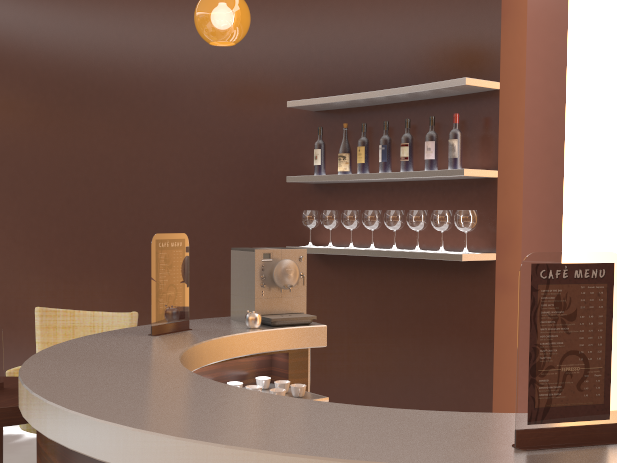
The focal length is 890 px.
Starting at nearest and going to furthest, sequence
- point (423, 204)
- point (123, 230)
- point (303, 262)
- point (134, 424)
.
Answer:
1. point (134, 424)
2. point (303, 262)
3. point (423, 204)
4. point (123, 230)

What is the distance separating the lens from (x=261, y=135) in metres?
5.78

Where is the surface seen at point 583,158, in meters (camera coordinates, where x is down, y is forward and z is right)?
(-0.41, 5.10, 1.57)

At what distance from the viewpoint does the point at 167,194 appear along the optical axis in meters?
6.19

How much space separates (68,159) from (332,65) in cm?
226

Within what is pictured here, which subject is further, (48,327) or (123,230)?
(123,230)

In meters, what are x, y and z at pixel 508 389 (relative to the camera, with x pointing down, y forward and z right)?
(0.83, 4.64, 1.05)

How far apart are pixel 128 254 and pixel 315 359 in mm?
1691

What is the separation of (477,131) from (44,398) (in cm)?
298

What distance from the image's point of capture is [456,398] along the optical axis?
4.77 metres

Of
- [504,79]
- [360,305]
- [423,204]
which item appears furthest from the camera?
[360,305]

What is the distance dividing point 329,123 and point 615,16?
1.71 meters

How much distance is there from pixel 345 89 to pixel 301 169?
58cm

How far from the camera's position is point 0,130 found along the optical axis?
6754mm

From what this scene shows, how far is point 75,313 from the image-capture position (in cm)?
556

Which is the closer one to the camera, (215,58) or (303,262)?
(303,262)

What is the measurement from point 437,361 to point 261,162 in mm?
1792

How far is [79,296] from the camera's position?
6.53 meters

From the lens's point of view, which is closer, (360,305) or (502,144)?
(502,144)

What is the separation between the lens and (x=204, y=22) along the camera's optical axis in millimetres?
4635

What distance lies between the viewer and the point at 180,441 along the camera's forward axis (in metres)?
1.91

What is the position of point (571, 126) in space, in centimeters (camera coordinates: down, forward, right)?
(-61, 519, 152)

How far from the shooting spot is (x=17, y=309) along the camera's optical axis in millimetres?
6726
